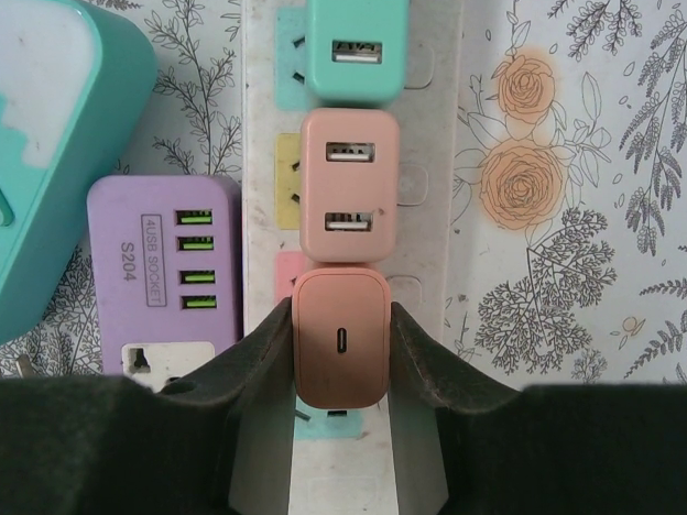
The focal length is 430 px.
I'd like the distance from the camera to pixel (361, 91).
About 0.108 m.

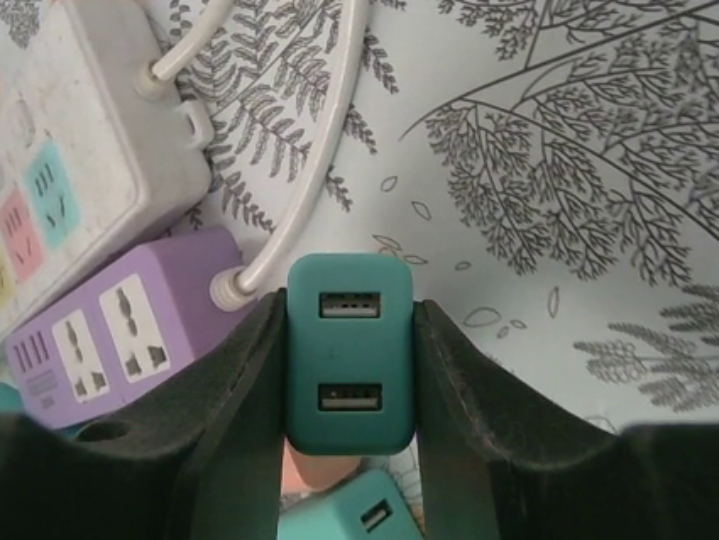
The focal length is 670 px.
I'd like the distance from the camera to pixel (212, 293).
About 0.219 m.

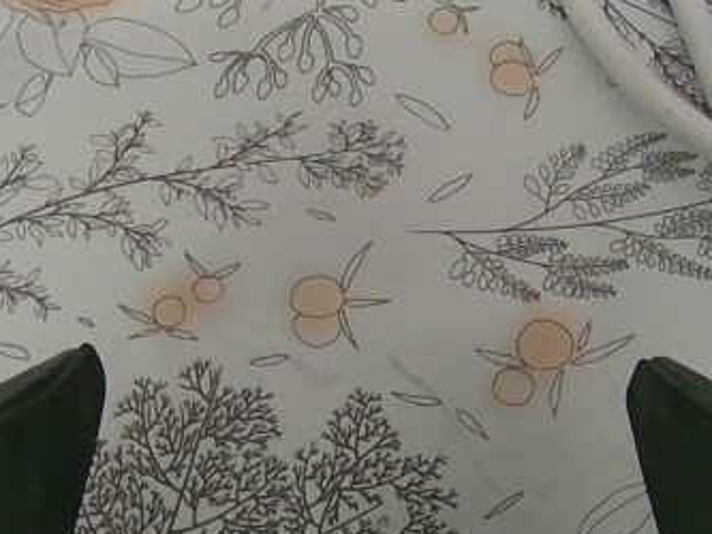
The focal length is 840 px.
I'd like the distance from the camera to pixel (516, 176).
About 0.182 m.

